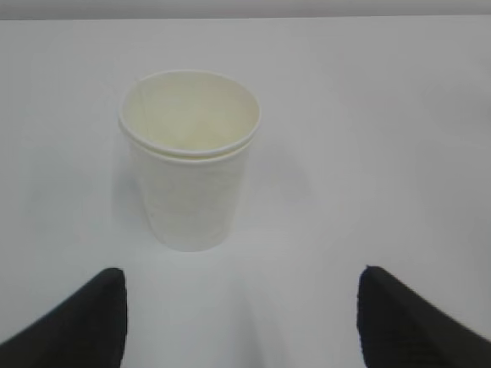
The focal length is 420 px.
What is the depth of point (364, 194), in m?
0.295
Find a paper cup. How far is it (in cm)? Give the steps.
Position in the image: (189, 123)
Endpoints: (156, 237), (201, 71)
Size in the image = √((201 - 156)² + (237 - 71)²) = 172 px
True size ≈ 10.0 cm
Depth = focal length × true size / size in the image = 420 × 10.0 / 172 = 24.4 cm
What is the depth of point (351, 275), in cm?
24.5
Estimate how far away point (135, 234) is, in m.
0.256
